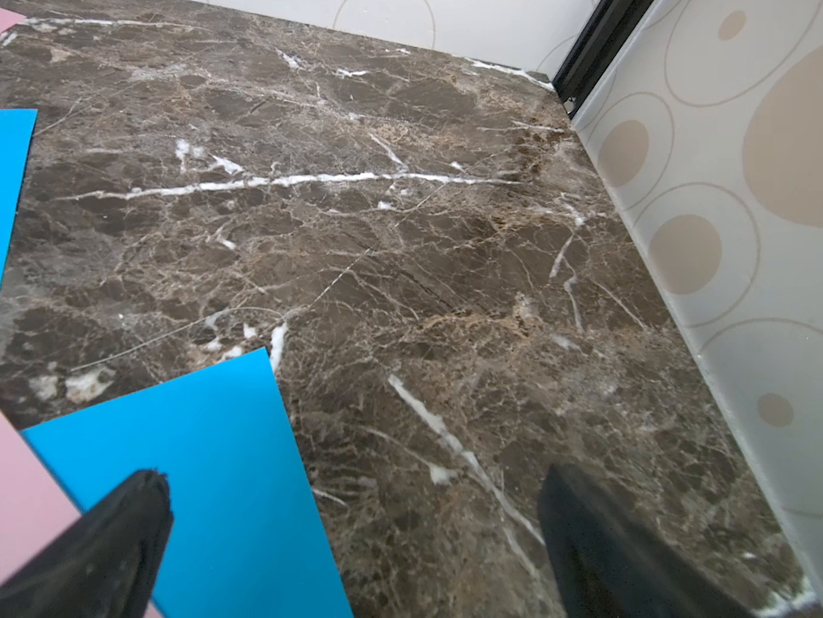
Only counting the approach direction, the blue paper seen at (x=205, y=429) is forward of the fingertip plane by 2.0in.
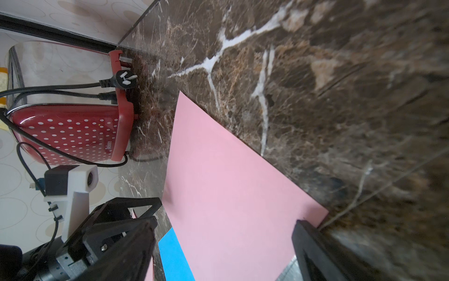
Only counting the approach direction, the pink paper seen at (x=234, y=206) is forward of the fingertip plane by 1.5in.
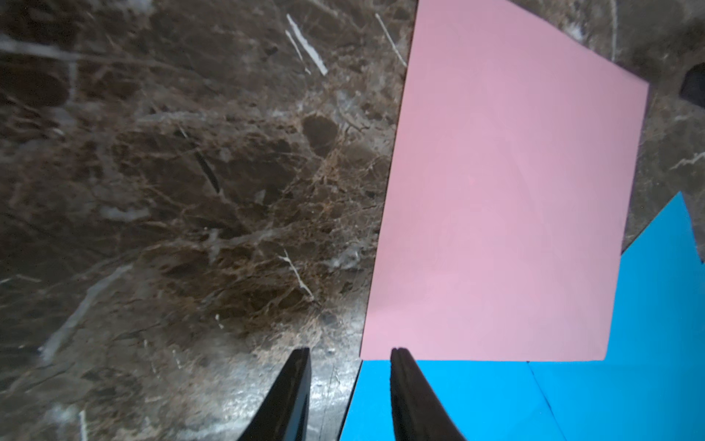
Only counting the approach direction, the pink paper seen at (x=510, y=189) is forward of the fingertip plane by 2.9in.
